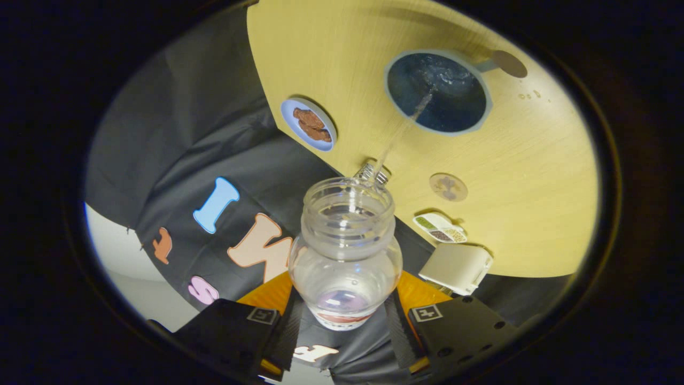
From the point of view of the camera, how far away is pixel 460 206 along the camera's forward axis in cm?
34.9

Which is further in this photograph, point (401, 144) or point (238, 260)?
point (238, 260)

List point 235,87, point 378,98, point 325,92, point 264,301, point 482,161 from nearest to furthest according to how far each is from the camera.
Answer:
1. point 264,301
2. point 482,161
3. point 378,98
4. point 325,92
5. point 235,87

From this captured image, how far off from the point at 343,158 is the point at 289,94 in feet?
0.95

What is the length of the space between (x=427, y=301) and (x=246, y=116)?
1.06 meters

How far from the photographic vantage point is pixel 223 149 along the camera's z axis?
0.72 m

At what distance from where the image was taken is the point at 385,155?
1.318 feet

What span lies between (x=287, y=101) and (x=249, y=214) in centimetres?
57.4

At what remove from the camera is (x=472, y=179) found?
10.15 inches

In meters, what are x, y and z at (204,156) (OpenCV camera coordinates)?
(-0.784, -0.272, 0.708)

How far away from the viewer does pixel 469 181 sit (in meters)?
0.27

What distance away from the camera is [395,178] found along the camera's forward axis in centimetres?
45.6

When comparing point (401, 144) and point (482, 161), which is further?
point (401, 144)

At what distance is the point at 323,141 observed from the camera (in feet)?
1.63

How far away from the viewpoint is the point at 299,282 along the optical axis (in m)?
0.09

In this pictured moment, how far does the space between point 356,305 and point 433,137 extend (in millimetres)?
285

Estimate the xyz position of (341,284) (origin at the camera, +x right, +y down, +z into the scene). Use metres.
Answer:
(-0.002, 0.054, 0.086)

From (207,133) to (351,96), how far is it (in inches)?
35.49

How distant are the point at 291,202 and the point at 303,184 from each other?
4.24 inches

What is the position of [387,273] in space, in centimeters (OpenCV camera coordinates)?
(2.4, 4.9, 9.1)

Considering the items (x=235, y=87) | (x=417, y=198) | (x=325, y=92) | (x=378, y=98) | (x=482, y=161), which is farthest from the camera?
(x=235, y=87)

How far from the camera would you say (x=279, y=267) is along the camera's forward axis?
68.0 cm
